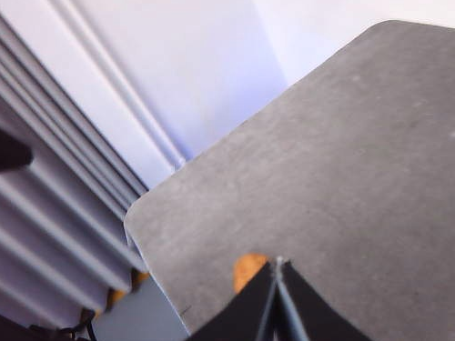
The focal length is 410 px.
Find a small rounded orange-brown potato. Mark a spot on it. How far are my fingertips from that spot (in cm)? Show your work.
Where the fingertips would meet: at (283, 289), depth ≈ 12.3 cm
Small rounded orange-brown potato: at (249, 263), depth ≈ 58.1 cm
Ahead = object depth - fingertip depth = 58.1 - 12.3 = 45.8 cm
Right of the fingertips ≈ -4.4 cm
Down from the fingertips ≈ 7.2 cm
Total distance = sqrt(ahead^2 + right^2 + down^2) = sqrt(45.8^2 + (-4.4)^2 + 7.2^2) = 46.6 cm
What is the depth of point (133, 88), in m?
1.210
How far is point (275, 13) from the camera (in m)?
1.284
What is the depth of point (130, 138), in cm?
129.8
